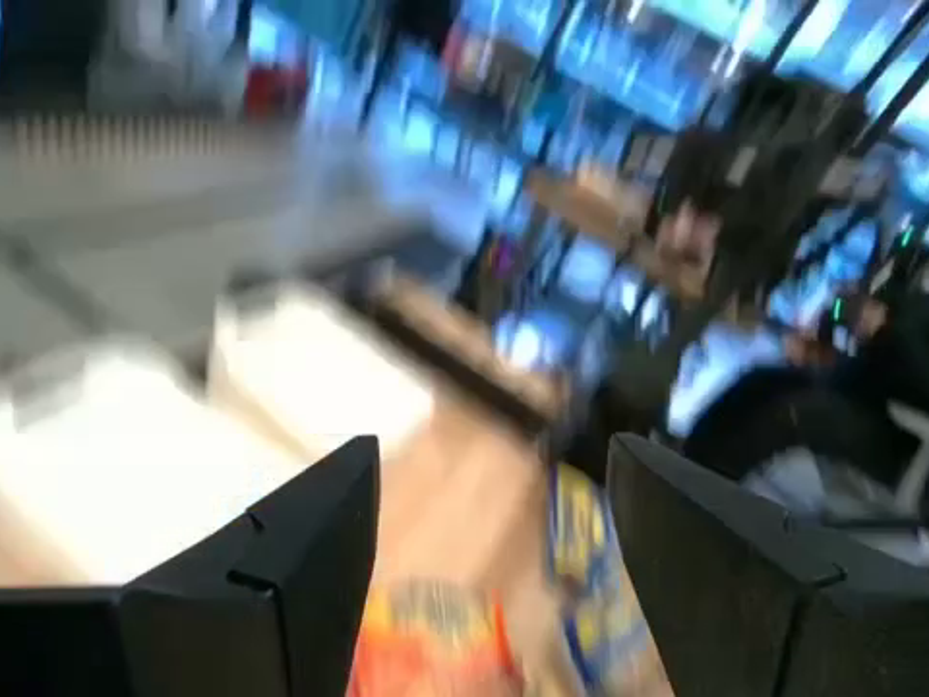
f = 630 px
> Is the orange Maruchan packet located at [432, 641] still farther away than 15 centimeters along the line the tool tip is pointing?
yes
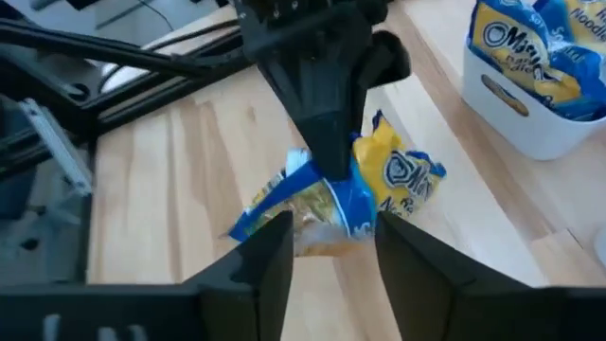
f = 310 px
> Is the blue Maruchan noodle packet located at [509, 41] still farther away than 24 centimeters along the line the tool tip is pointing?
no
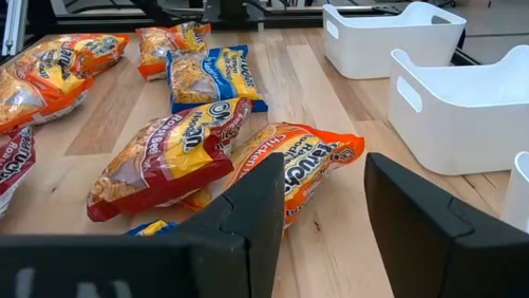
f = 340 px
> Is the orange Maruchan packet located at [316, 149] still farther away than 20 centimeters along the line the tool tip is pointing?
no
